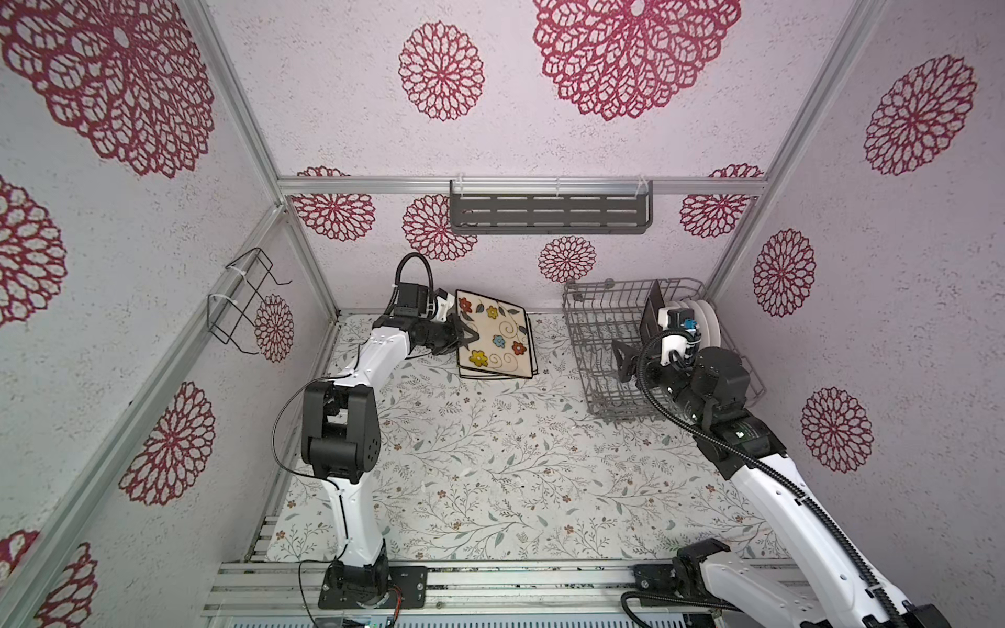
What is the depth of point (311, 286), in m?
1.159
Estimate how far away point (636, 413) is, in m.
0.993
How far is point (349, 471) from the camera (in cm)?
54.6
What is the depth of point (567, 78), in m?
0.791
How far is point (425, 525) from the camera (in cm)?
83.3
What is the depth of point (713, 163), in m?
0.927
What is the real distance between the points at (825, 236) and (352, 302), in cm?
123.7
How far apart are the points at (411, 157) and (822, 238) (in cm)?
91.4
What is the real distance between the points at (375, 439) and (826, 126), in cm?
107.6
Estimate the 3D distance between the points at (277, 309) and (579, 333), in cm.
82.4
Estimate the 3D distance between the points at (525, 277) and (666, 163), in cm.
47.4
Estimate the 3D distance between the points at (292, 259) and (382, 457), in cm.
59.2
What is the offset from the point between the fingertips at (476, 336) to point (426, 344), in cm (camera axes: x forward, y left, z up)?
-10.6, 9.9, -2.0
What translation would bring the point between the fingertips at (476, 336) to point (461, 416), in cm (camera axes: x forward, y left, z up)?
5.5, 4.1, -20.3
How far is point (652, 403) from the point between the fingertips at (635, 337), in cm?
21.5
